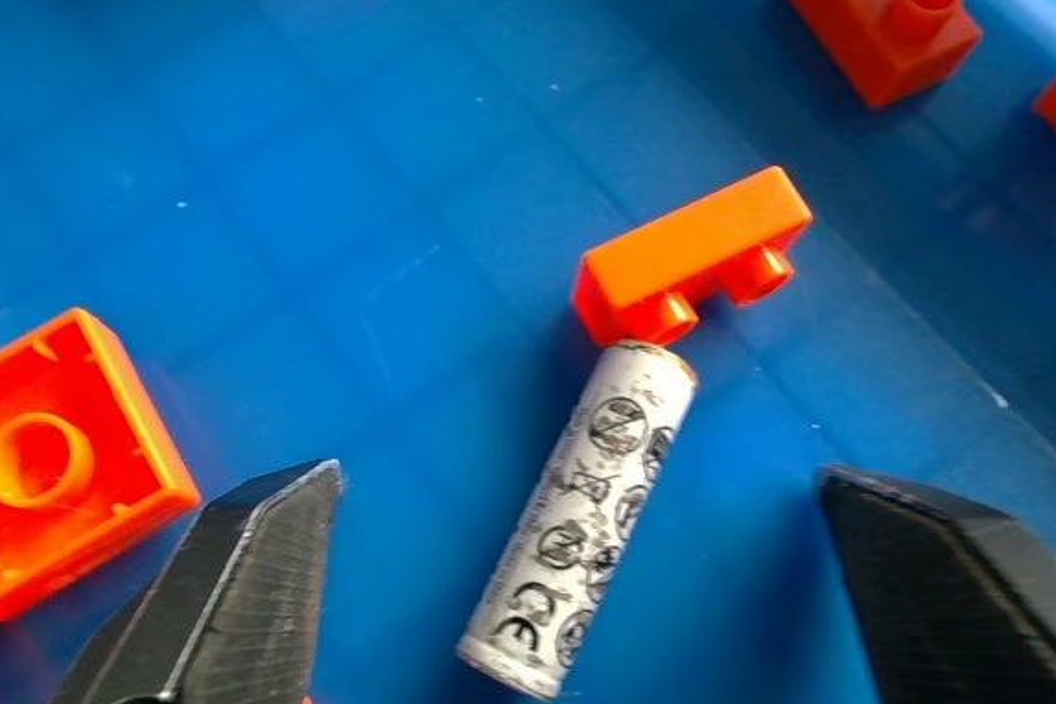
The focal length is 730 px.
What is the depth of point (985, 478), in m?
0.109
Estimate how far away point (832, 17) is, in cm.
12.4
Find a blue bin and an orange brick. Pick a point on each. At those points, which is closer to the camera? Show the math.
Blue bin: at (349, 209), depth ≈ 12.7 cm
Orange brick: at (692, 257), depth ≈ 10.2 cm
Compare the depths: 10.2 < 12.7
Answer: orange brick
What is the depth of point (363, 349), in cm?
11.9
